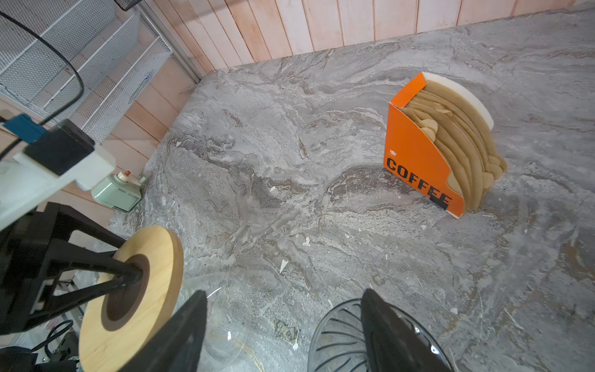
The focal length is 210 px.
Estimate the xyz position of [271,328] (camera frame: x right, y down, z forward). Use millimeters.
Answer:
(-16, 187, 285)

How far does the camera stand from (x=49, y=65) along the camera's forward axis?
47.3 centimetres

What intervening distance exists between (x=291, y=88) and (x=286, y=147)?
0.558ft

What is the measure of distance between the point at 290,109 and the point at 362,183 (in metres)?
0.245

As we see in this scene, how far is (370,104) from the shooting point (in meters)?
0.387

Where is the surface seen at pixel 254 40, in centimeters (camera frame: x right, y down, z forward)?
(-8.2, -37.7, 58.6)

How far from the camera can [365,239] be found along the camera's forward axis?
0.287 meters

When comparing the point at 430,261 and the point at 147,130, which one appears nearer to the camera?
the point at 430,261

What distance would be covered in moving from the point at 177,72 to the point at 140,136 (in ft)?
0.844

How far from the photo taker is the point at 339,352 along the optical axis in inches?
7.78

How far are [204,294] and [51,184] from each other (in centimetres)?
16.7

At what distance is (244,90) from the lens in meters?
0.601

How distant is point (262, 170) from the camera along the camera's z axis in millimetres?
426

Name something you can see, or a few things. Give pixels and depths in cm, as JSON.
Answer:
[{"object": "tan coffee filters", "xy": [457, 138], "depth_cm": 21.9}, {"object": "orange COFFEE stand", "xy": [415, 154], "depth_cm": 24.1}]

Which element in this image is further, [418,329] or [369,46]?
[369,46]

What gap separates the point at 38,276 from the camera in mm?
153

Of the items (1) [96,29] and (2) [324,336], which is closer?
(2) [324,336]

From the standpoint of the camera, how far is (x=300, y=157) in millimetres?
401
